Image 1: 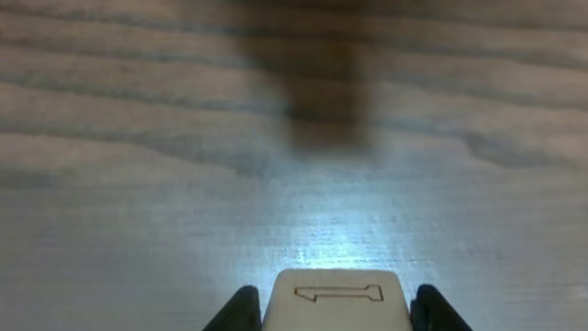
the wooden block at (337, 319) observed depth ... 8.5 cm
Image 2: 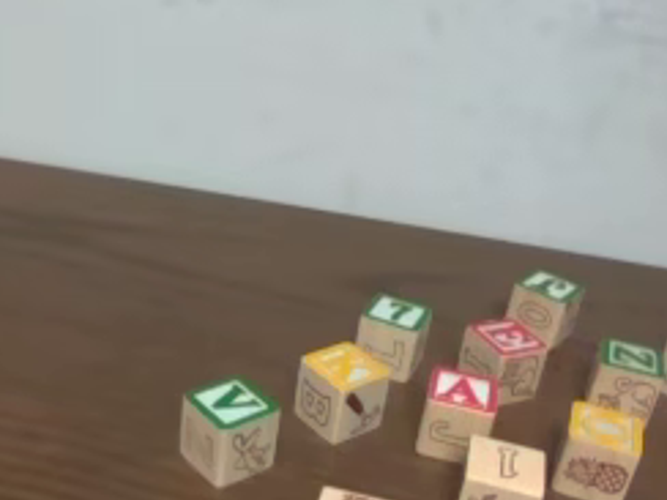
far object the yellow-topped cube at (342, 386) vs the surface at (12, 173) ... The surface at (12, 173)
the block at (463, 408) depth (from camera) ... 38.6 cm
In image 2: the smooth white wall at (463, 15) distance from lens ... 57.4 cm
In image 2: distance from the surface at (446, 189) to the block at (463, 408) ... 25.9 cm
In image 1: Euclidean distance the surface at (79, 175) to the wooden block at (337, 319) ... 11.4 cm
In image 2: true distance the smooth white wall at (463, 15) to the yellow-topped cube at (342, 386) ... 28.7 cm
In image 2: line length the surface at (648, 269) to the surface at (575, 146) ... 9.9 cm
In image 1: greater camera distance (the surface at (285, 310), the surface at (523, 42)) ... The surface at (523, 42)
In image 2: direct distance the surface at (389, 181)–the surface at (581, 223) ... 13.1 cm
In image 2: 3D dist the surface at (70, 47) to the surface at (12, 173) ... 9.8 cm
